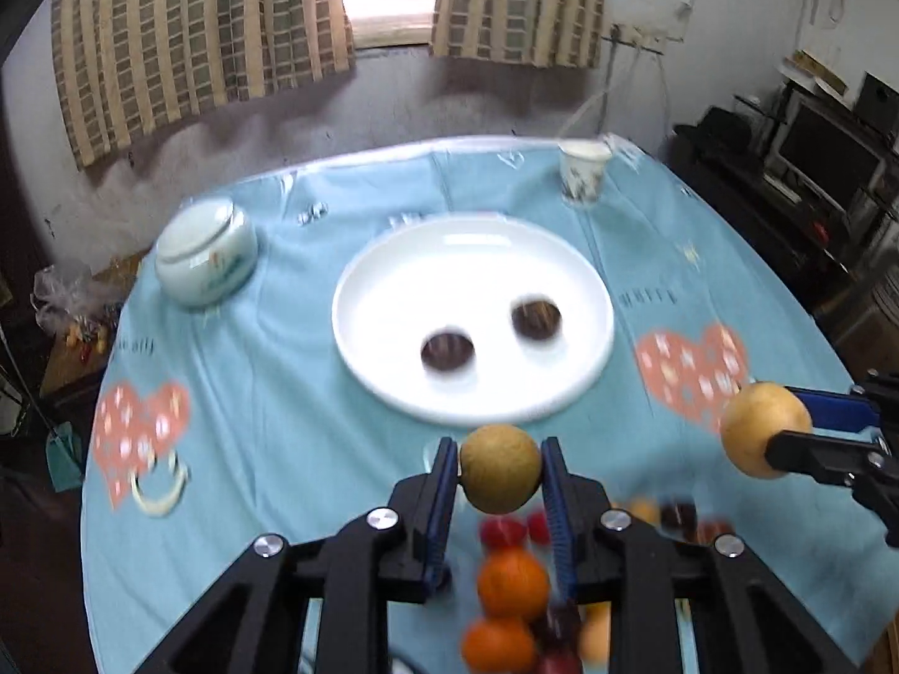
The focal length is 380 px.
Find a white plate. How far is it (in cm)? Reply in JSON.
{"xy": [453, 271], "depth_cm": 39.6}
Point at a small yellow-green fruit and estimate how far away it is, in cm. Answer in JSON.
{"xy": [498, 456], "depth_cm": 11.5}
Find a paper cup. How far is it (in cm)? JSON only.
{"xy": [584, 159], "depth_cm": 44.2}
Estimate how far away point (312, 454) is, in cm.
26.3
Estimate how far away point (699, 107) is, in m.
1.074
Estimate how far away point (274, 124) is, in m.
0.777
